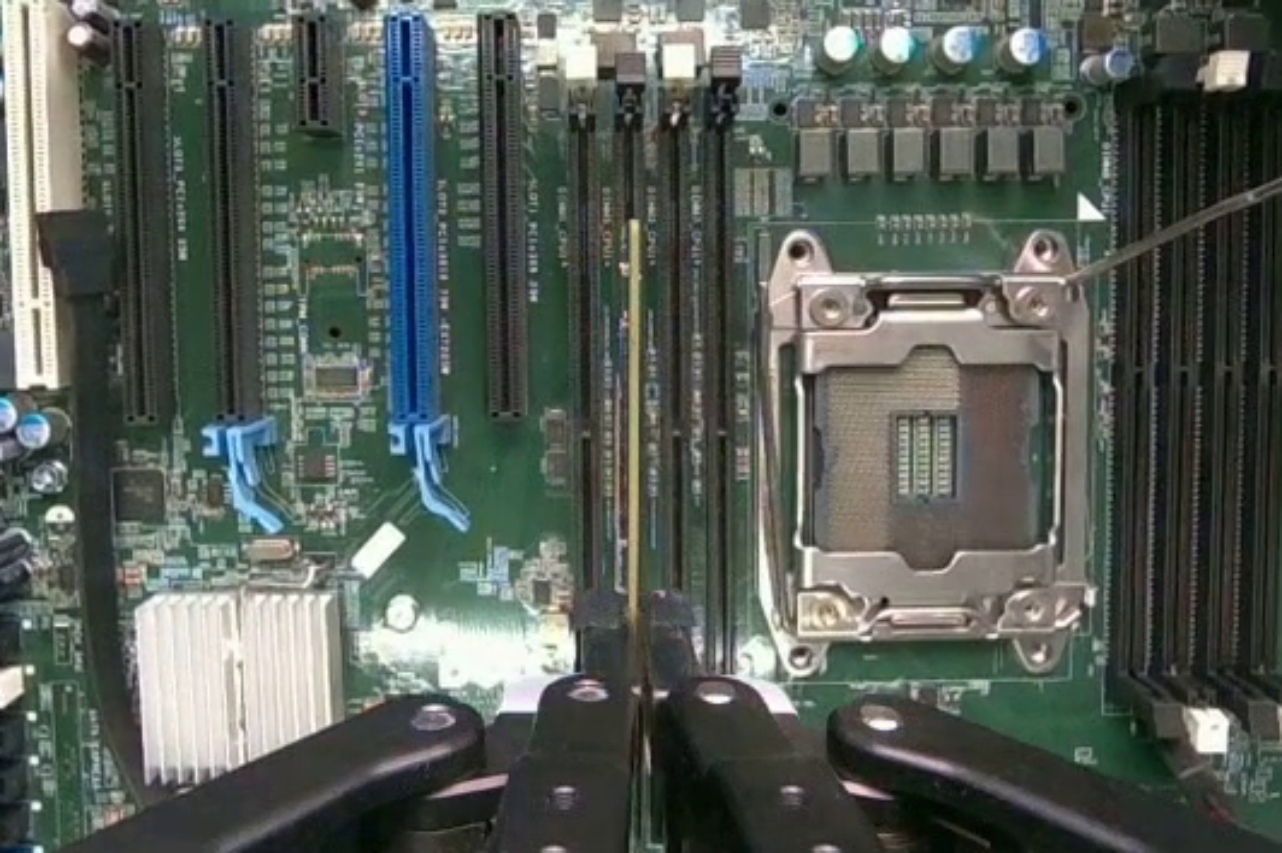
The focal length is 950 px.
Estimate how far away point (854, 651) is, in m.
0.222
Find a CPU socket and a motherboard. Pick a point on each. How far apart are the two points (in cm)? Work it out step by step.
CPU socket: at (926, 396), depth ≈ 21.6 cm
Motherboard: at (603, 215), depth ≈ 21.6 cm
Difference across the image ≈ 8.4 cm
Depth difference = 21.6 − 21.6 = 0.0 cm
Distance = √(difference across the image² + depth difference²) = √(8.4² + 0.0²) = 8.4 cm
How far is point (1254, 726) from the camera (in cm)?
20.4
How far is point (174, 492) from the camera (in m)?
0.222
